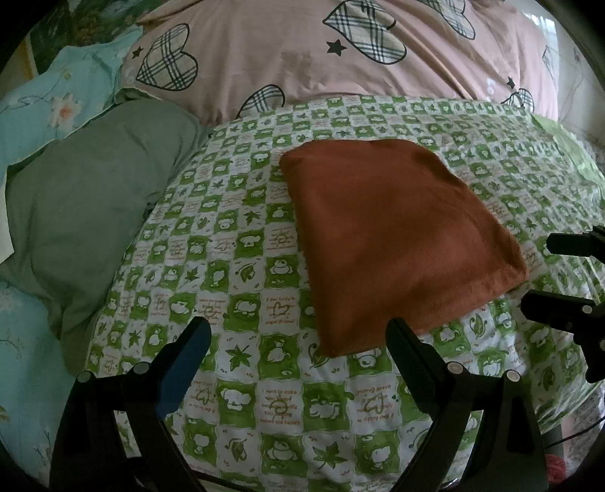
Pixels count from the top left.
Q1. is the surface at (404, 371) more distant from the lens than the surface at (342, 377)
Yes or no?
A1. No

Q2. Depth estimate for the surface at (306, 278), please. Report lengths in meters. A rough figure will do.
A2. Approximately 0.25 m

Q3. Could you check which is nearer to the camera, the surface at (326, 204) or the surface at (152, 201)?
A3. The surface at (326, 204)

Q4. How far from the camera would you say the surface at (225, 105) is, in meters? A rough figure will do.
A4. Approximately 0.48 m

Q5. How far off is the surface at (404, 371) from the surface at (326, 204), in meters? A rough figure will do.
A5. Approximately 0.20 m

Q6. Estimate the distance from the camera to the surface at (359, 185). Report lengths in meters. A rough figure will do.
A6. Approximately 0.27 m

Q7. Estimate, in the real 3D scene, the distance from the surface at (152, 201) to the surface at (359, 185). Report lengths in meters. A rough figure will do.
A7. Approximately 0.38 m

